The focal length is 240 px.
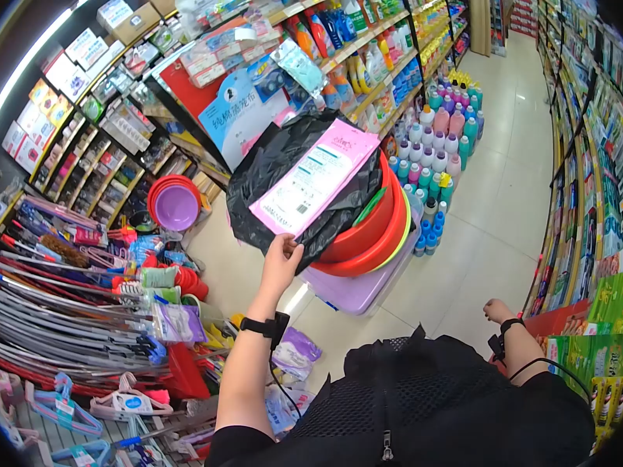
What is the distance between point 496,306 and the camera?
0.48 metres

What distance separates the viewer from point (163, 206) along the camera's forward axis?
6.901 feet

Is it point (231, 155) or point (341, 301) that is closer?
point (231, 155)

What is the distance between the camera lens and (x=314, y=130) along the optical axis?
724mm

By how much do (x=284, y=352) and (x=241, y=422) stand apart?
3.808 ft

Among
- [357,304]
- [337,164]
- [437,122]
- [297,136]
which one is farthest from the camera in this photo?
[437,122]

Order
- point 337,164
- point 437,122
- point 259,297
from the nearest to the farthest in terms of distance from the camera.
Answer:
1. point 259,297
2. point 337,164
3. point 437,122

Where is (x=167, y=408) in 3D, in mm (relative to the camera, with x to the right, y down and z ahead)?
(-646, 796, 720)

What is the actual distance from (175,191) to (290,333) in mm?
1771

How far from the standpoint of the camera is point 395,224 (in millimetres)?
761

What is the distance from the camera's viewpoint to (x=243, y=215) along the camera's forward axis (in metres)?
0.66

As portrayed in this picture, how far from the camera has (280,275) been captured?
43.3cm

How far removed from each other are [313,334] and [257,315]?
1.18m

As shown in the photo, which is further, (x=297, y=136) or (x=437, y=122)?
(x=437, y=122)

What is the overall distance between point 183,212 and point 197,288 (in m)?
0.84

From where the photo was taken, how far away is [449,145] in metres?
1.33

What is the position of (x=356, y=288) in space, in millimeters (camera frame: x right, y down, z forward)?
(192, 234, 989)

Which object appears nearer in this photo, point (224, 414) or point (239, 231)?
point (224, 414)

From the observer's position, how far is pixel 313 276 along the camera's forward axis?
3.525 ft

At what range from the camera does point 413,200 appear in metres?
0.99

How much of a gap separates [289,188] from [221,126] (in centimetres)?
26.3

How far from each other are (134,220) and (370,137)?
8.221ft

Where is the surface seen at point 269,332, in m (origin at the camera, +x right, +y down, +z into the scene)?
(-0.077, 0.186, 0.418)
